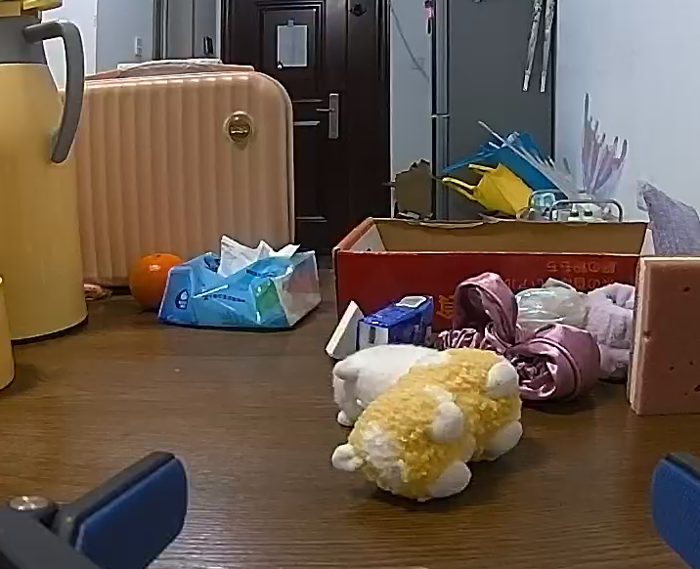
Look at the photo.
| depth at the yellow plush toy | 329 mm. |
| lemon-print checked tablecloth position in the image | No lemon-print checked tablecloth in view. |
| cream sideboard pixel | Not in view. |
